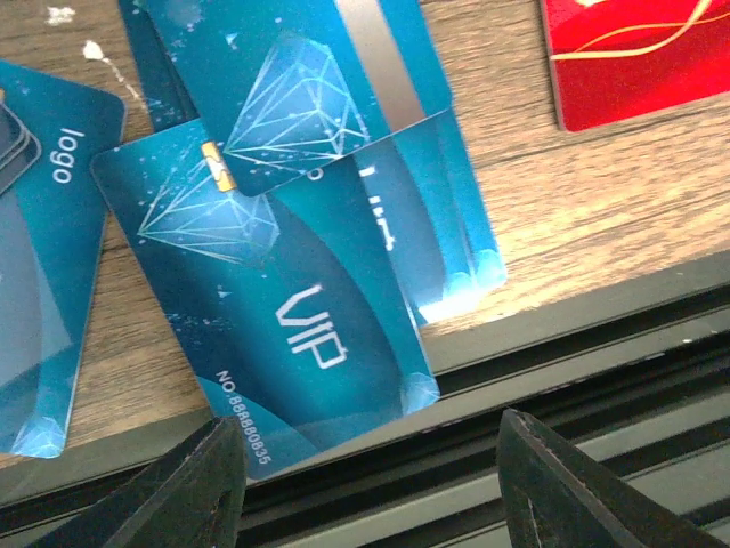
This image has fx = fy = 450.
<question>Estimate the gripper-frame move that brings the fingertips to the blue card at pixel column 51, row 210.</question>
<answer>left: 6.9cm / up: 4.4cm / forward: 2.1cm</answer>
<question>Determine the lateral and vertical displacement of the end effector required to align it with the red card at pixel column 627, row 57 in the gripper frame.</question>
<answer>right: 6.5cm / up: 7.5cm</answer>
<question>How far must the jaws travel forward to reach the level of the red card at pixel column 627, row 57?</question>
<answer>5.3cm</answer>
